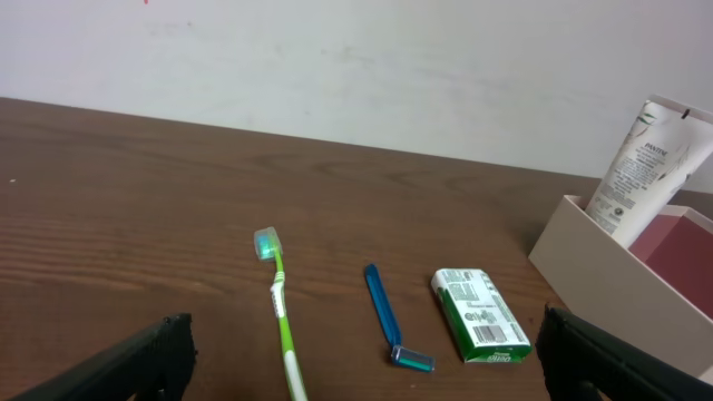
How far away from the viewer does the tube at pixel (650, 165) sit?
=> 12.4 in.
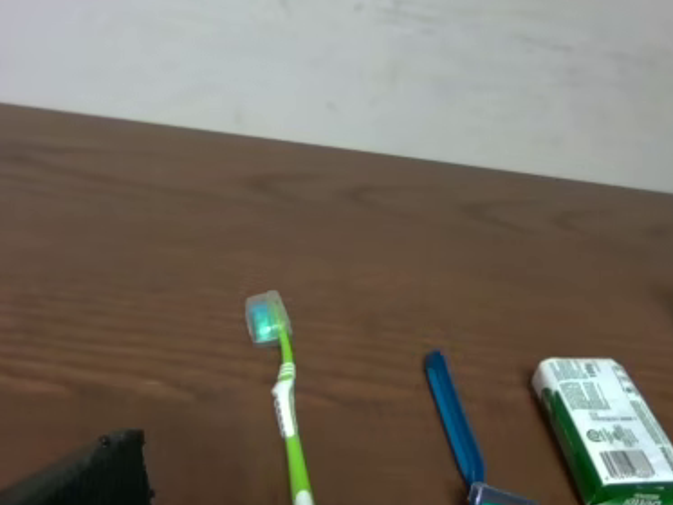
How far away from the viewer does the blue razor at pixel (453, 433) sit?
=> 12.0 in.
